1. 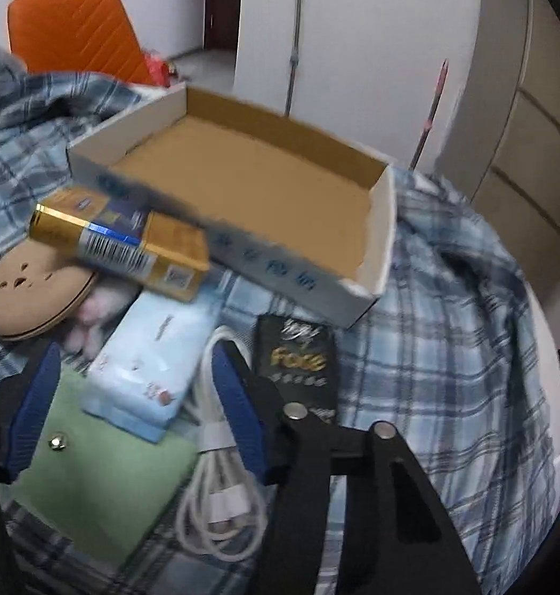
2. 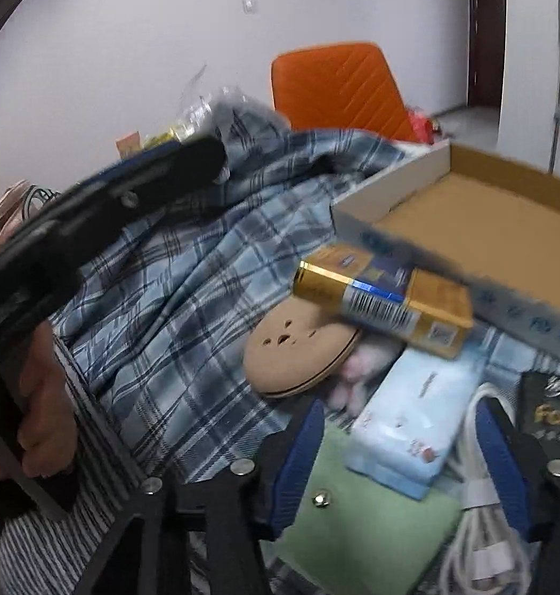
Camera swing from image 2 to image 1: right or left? Right
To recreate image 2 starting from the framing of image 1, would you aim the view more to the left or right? Left
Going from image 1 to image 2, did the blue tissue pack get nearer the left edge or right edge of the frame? Right edge
